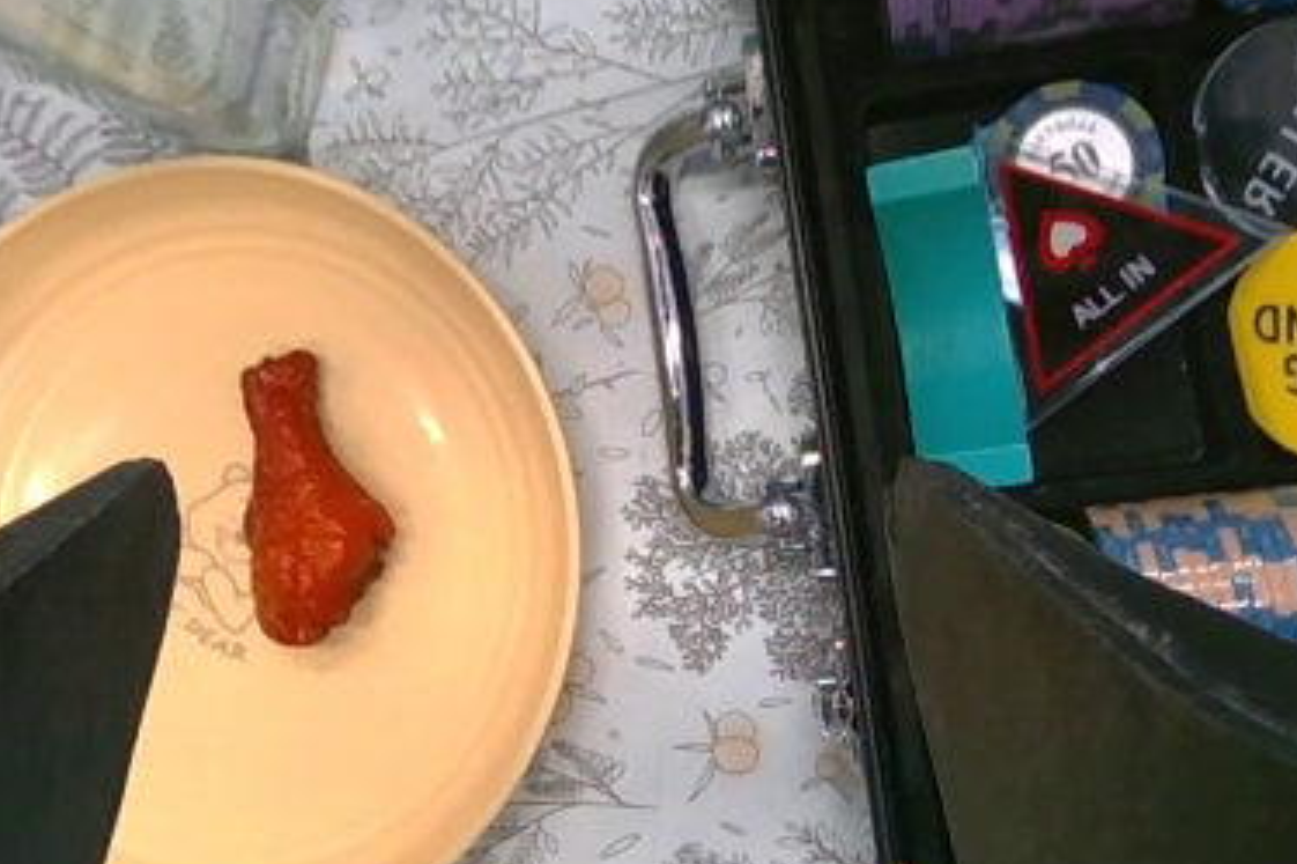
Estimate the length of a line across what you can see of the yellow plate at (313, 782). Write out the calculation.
Real span: about 19.6 cm
Edges: (13, 227), (459, 855)
Span in pixels = sqrt((459 - 13)^2 + (855 - 227)^2) = 770 px
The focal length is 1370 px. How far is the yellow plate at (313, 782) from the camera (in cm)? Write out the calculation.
Depth = focal length * real span / span in pixels = 1370 * 19.6 / 770 = 34.9 cm
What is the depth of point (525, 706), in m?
0.32
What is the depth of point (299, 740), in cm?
34.8
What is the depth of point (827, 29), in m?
0.32
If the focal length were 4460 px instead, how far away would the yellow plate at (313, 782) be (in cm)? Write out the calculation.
Depth = focal length * real span / span in pixels = 4460 * 19.6 / 770 = 113.5 cm
